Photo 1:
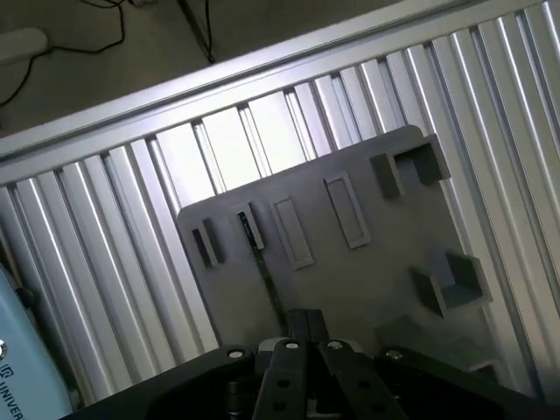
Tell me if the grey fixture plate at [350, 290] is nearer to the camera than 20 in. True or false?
true
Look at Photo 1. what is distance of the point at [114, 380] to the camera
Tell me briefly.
11.1 in from the camera.
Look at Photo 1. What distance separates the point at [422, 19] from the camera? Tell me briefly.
11.2 in.
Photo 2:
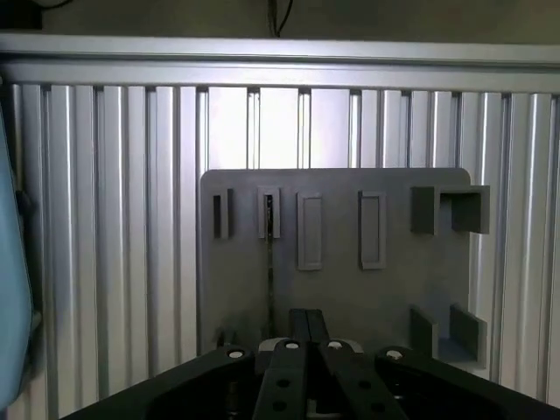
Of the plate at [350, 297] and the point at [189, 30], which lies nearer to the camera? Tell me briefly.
That would be the plate at [350, 297].
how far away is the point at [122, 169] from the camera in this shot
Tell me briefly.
10.5 in.
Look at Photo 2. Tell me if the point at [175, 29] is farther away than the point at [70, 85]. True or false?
true
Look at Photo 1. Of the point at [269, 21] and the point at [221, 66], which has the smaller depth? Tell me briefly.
The point at [221, 66] is the nearer one.
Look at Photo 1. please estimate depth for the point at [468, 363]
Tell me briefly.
Depth: 9.7 in.
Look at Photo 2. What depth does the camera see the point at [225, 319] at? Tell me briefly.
Maybe 10.4 in.
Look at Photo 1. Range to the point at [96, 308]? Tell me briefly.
About 11.1 in from the camera.
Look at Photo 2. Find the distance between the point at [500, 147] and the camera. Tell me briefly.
Close to 10.8 in.
